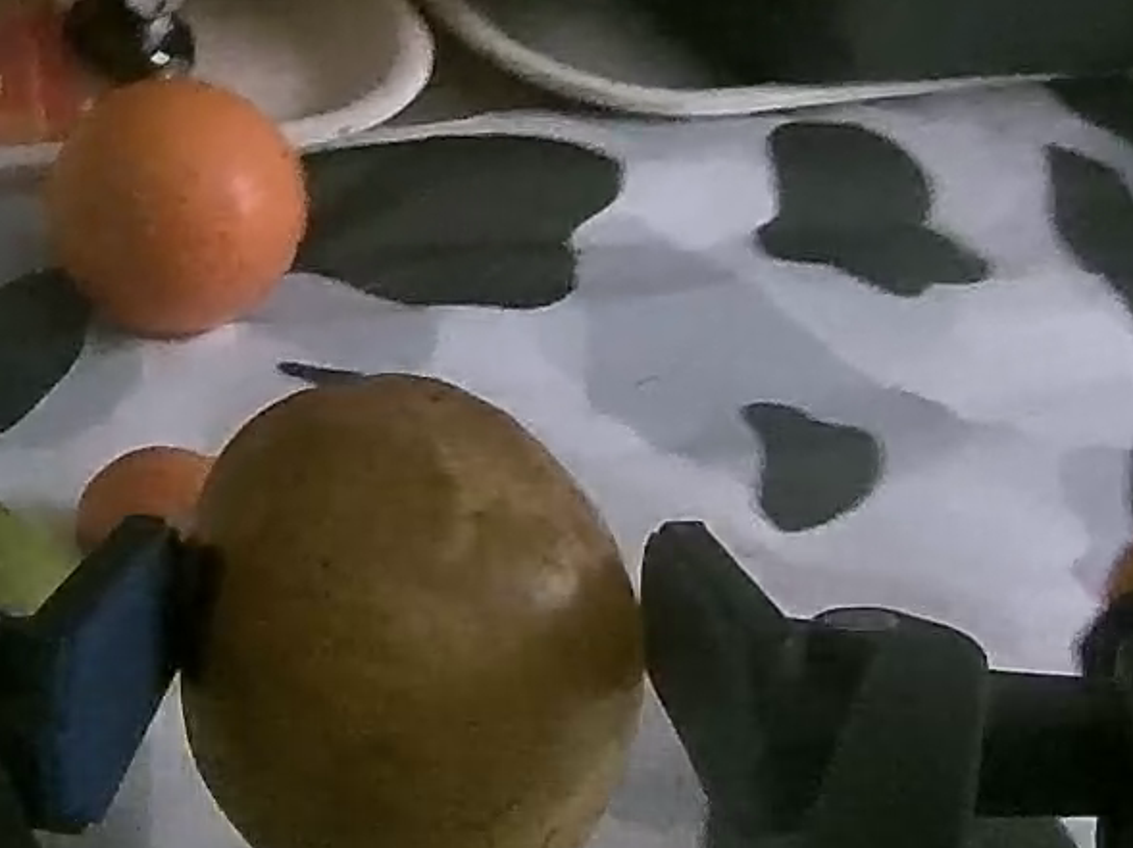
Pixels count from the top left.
<question>The cow-print cloth at x=945, y=343 stays where it is. Does the small orange at x=176, y=204 need to be moved left or right to reach it?</question>
<answer>right</answer>
<question>Would a person carrying the brown fruit at x=410, y=691 over to the small orange at x=176, y=204 have to move it toward the right or the left side of the photo?</question>
<answer>left</answer>
<question>Is the width of the small orange at x=176, y=204 larger than 0.1 metres?</question>
<answer>no</answer>
<question>in the picture, is the small orange at x=176, y=204 down or up relative to the cow-print cloth at x=945, y=343?</question>
<answer>up</answer>
